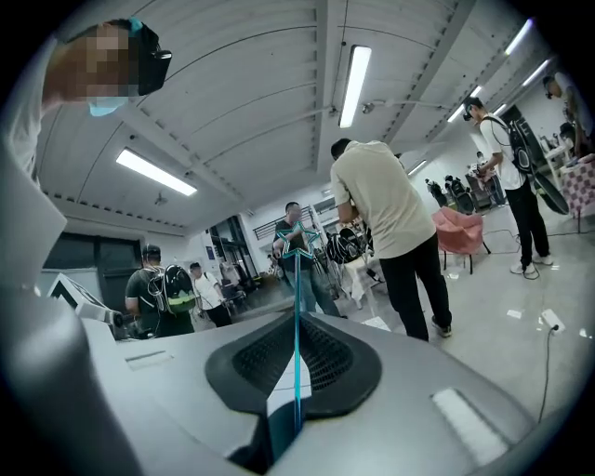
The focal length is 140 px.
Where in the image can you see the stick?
(297, 317)

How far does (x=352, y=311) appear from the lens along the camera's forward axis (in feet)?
5.875

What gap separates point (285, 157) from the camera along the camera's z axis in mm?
2469

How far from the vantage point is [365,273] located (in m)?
1.117

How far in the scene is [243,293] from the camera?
4.285 meters

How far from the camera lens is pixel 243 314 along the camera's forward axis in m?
3.019

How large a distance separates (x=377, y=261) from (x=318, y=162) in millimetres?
2405

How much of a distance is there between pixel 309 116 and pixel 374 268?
2.245 meters

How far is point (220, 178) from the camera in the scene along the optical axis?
2.235 m

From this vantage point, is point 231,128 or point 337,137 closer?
point 231,128

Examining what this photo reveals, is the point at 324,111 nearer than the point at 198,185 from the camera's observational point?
Yes

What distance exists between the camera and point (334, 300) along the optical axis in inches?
97.00

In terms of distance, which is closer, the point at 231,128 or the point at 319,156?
the point at 231,128

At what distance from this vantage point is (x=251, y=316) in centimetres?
273.6

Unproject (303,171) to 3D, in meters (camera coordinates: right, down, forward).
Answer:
(0.133, -1.650, 3.123)

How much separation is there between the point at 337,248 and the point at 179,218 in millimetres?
3414

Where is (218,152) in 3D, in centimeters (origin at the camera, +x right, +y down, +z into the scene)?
(-115.4, -127.7, 167.6)

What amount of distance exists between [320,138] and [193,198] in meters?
2.589
